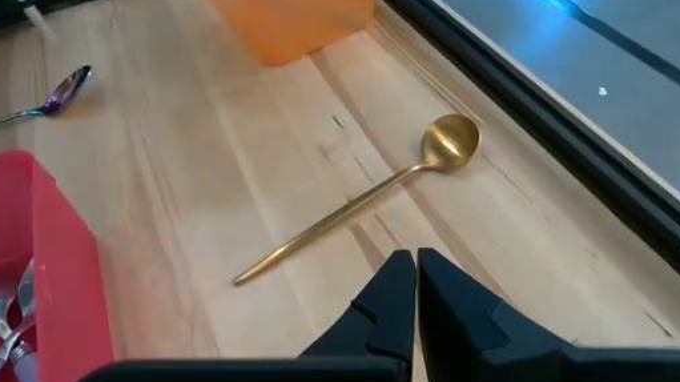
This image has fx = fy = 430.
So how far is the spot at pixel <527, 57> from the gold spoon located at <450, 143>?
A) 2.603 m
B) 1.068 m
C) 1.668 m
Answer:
C
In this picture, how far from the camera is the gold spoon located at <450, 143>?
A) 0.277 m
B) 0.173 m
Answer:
A
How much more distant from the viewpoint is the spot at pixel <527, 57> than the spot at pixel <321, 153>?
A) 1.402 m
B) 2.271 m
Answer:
A
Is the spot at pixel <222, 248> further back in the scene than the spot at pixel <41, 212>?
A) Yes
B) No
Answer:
A
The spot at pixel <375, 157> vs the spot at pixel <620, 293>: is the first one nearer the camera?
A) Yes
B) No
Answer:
B
